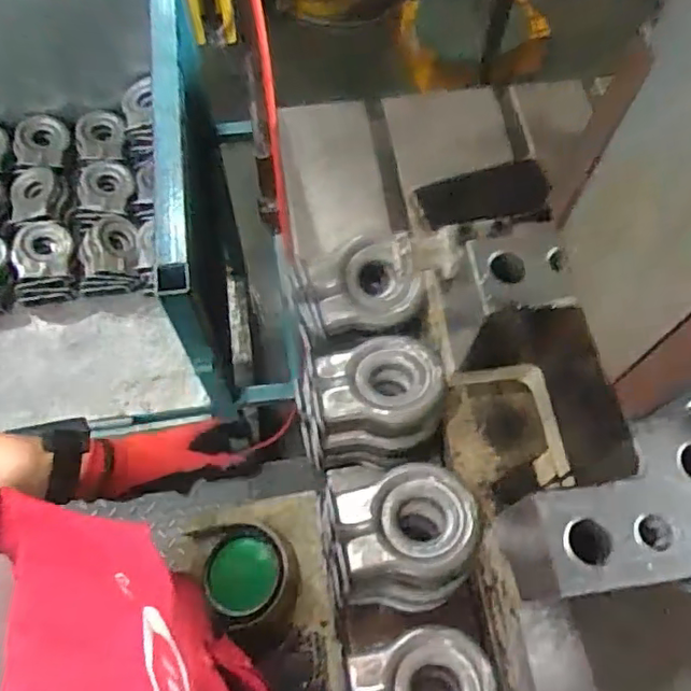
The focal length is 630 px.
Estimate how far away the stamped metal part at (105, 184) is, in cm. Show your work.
Edges: (76, 188), (134, 188)
Physical size ≈ 11.1 cm
Apparent size = 134 − 76 = 58 px
Distance from the camera = focal length × physical size / apparent size = 630 × 11.1 / 58 = 120.6 cm
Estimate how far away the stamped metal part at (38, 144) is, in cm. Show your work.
Edges: (12, 141), (70, 141)
Physical size ≈ 11.2 cm
Apparent size = 70 − 12 = 58 px
Distance from the camera = focal length × physical size / apparent size = 630 × 11.2 / 58 = 121.7 cm
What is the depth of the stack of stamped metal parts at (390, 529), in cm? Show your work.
Edges: (323, 537), (479, 537)
Physical size ≈ 13.2 cm
Apparent size = 479 − 323 = 156 px
Distance from the camera = focal length × physical size / apparent size = 630 × 13.2 / 156 = 53.3 cm
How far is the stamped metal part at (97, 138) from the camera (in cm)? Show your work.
Edges: (99, 110), (99, 160)
Physical size ≈ 10.0 cm
Apparent size = 160 − 110 = 50 px
Distance from the camera = focal length × physical size / apparent size = 630 × 10.0 / 50 = 126.0 cm
